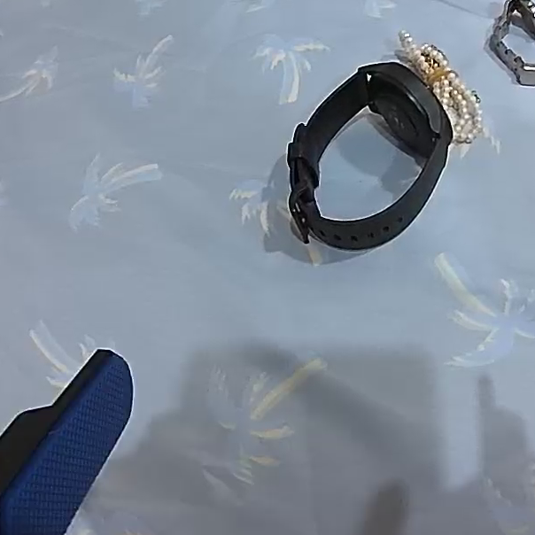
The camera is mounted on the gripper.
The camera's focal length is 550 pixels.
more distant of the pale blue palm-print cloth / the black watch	The black watch
